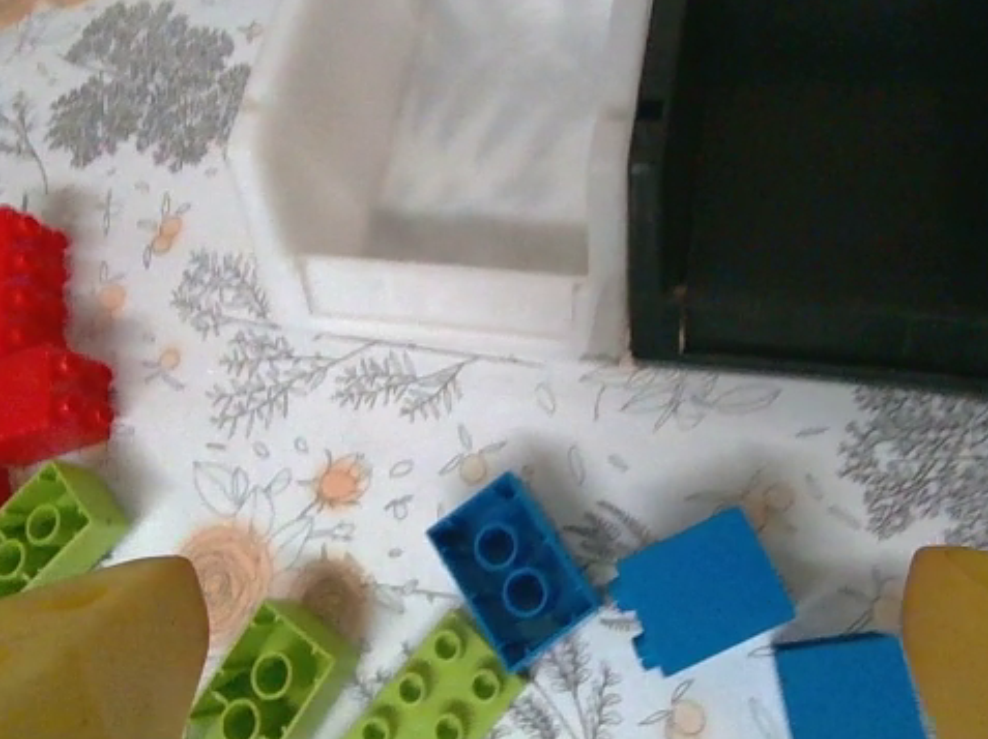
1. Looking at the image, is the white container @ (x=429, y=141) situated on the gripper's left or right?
left
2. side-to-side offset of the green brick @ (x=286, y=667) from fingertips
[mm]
left 81
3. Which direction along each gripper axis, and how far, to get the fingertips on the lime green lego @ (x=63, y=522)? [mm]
left 165, down 118, forward 146
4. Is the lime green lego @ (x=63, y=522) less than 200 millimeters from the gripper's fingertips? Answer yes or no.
No.
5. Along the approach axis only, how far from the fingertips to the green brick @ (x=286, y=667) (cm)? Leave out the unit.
10.8
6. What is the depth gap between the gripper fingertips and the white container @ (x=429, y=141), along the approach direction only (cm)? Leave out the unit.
24.6
